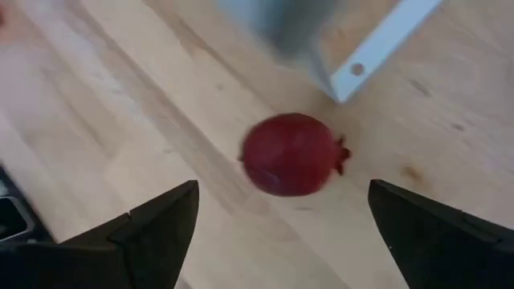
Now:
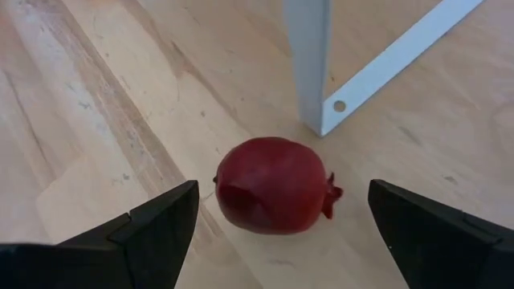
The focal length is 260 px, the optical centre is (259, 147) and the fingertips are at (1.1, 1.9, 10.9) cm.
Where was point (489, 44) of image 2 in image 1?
out of view
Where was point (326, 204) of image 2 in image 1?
[337, 163]
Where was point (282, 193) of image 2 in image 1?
[296, 168]
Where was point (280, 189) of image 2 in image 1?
[294, 165]
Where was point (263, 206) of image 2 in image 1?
[279, 179]
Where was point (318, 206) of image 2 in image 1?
[328, 170]
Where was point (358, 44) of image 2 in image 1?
out of view
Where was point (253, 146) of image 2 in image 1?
[269, 127]
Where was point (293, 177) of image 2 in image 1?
[306, 154]
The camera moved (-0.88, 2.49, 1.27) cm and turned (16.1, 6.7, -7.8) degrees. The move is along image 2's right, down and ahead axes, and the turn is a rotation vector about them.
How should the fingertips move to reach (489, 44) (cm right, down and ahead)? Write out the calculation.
Match in image 1: out of view, so can't triangulate
Depth ≈ 13.3 cm
Right of the camera ≈ 11.9 cm
Down from the camera ≈ -5.4 cm
From the fingertips = (right, down, depth) - fingertips = (11.9, -5.4, 13.3) - (1.1, 1.9, 10.9) = (10.8, -7.3, 2.4) cm
Between the fingers? no
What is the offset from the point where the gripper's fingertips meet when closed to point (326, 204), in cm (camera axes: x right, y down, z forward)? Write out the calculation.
Match in image 1: (337, 163)
Lens distortion: small
With the camera's turn undone = (337, 163) rotated by (-16.1, -6.7, 7.8) degrees = (301, 247)
Disparity in y = 247 - 204 = 43 px
Pixels from centre = 247 - 147 = 100 px
Depth = (focal length × move down - pixels from centre × move ahead) / disparity = (260 × 2.49 - 100 × 1.27) / 43 = (647.4 - 127) / 43 = 520.4 / 43 = 12.1 cm
Right of the camera = (x - centre x) × depth / focal length = (326 - 259) × 12.1 / 260 = 3.1 cm
Down from the camera = (y - centre y) × depth / focal length = (204 - 147) × 12.1 / 260 = 2.7 cm
From the fingertips = (right, down, depth) - fingertips = (3.1, 2.7, 12.1) - (1.1, 1.9, 10.9) = (2.0, 0.8, 1.2) cm
Between the fingers? maybe
